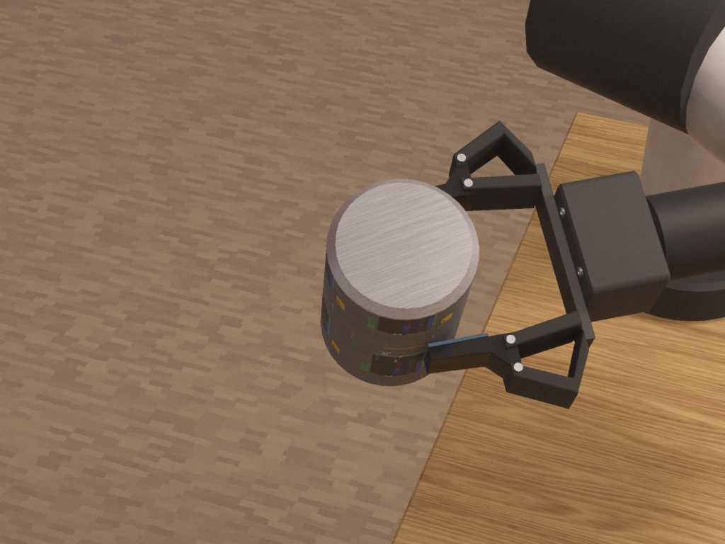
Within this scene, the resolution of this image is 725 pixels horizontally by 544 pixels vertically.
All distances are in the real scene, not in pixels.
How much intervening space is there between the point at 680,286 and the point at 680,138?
0.347 feet

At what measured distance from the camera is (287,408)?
7.085 ft

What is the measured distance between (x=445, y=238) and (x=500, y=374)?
0.279 ft

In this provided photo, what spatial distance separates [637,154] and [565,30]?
1.179 feet

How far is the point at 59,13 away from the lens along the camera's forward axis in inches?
117.13

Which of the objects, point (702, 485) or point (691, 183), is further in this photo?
point (691, 183)

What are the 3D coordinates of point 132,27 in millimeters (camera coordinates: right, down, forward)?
(-452, -481, 2938)

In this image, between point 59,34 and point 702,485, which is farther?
point 59,34

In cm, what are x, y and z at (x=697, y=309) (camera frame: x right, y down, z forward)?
(22.8, 2.6, 101.9)

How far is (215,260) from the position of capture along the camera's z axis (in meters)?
2.407

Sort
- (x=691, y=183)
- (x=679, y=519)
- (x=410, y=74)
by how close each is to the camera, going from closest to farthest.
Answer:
1. (x=679, y=519)
2. (x=691, y=183)
3. (x=410, y=74)

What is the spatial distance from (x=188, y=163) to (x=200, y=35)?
1.378 ft

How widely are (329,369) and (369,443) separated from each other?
0.160 metres

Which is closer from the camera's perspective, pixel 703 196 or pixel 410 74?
pixel 703 196

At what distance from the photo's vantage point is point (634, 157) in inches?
46.25

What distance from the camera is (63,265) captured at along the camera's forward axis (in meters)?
2.394

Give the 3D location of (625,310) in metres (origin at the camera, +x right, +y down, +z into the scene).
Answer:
(0.138, 0.020, 0.784)

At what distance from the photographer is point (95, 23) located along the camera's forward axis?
116.08 inches

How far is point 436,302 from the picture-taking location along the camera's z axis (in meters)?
0.708

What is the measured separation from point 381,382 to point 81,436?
4.558 feet

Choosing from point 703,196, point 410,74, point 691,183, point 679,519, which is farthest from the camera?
point 410,74

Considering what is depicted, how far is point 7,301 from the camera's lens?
232.7 cm

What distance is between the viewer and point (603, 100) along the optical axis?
2761 millimetres
